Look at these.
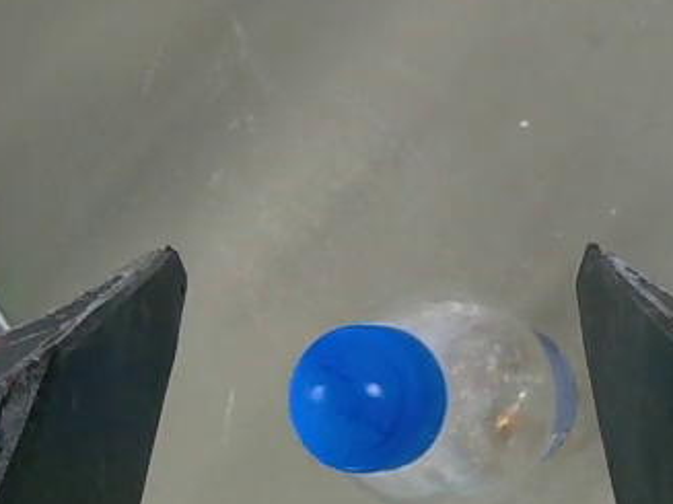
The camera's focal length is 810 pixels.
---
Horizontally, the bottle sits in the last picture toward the right.
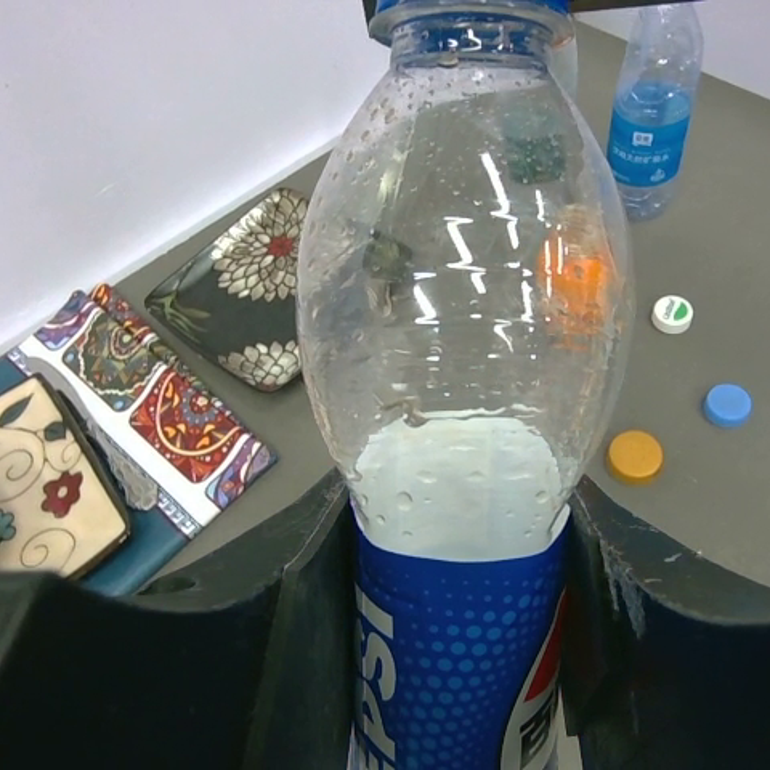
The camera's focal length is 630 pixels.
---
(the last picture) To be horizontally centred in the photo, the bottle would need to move left.
